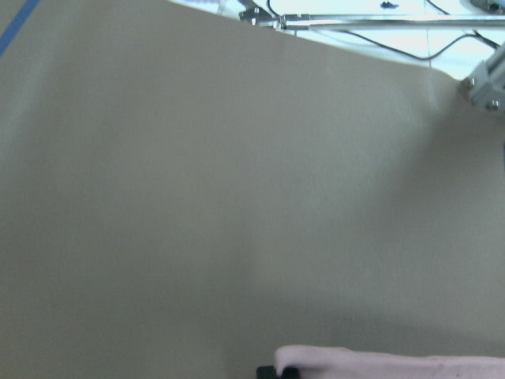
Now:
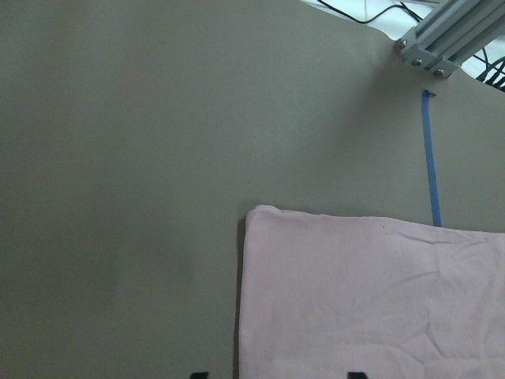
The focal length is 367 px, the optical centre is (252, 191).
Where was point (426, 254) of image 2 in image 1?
out of view
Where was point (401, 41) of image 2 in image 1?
[468, 80]
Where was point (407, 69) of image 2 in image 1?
[479, 116]
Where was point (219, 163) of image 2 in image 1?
[215, 260]
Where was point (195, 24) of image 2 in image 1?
[200, 89]
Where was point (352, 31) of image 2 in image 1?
[401, 76]
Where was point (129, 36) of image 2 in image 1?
[120, 110]
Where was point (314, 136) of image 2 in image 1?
[347, 214]
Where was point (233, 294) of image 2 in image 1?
out of view
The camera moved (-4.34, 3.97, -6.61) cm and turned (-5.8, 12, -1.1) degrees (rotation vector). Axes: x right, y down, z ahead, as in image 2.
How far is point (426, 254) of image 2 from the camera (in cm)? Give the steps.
In image 1: out of view, so can't triangulate
Estimated depth ≈ 32.5 cm
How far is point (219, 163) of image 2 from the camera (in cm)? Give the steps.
In image 1: (215, 260)
Lens distortion: small
Without the rotation = (215, 260) rotated by (5.8, -12, 1.1) degrees = (134, 223)
Shift in x = 134 - 219 = -85 px
Pixels from centre = 134 - 252 = -118 px
Depth = (focal length * move right - pixels from centre * move ahead) / shift = (367 * (-4.34) - (-118) * (-6.61)) / (-85) = (-1592.78 - 779.98) / (-85) = -2372.76 / (-85) = 27.9 cm
